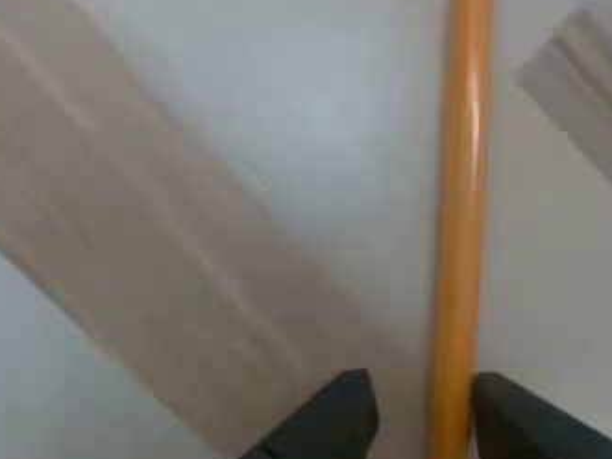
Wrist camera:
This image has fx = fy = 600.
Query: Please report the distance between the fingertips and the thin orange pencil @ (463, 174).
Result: about 0.039 metres
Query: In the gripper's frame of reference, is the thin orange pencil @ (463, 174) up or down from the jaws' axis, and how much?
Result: 0.039 metres up
